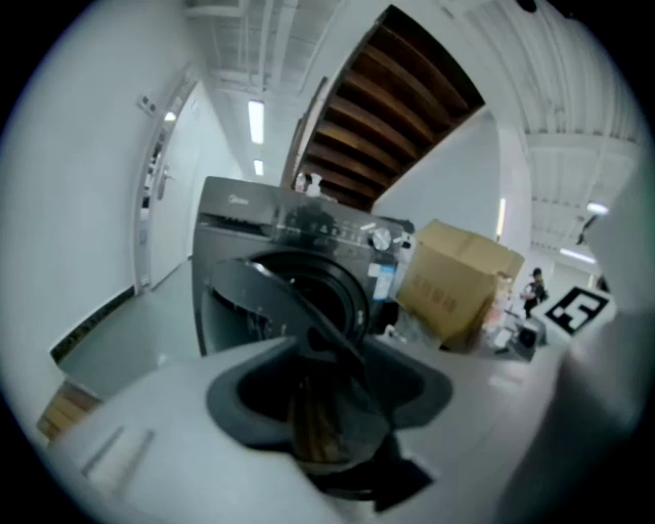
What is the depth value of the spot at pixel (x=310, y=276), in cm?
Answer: Roughly 40.3cm.
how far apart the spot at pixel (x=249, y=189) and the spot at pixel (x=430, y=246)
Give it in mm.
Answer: ~910mm
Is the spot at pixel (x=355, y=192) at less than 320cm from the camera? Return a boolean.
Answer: True
